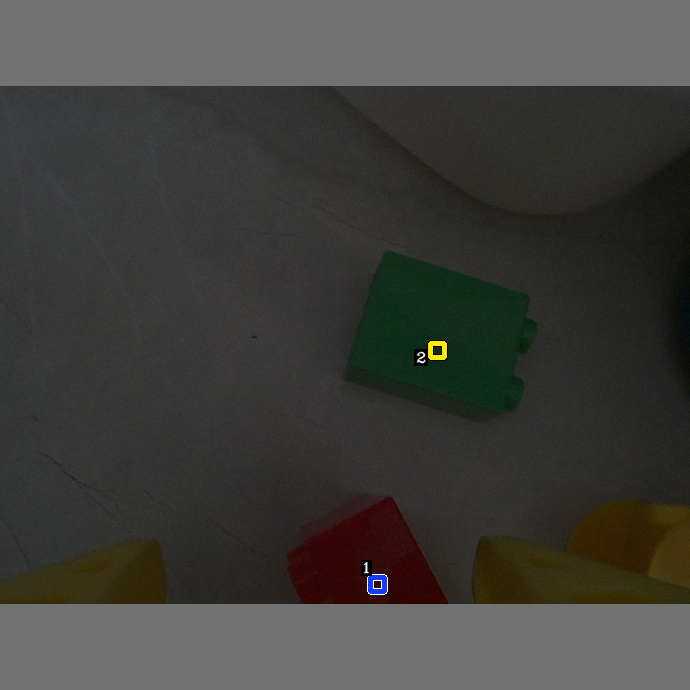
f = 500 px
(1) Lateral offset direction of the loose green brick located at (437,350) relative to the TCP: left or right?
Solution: Hmm, right.
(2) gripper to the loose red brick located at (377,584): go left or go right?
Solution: The answer is right.
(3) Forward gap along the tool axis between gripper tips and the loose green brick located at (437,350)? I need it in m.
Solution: 0.042m ahead.
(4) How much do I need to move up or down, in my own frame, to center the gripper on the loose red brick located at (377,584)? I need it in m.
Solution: It's 0.005m down.
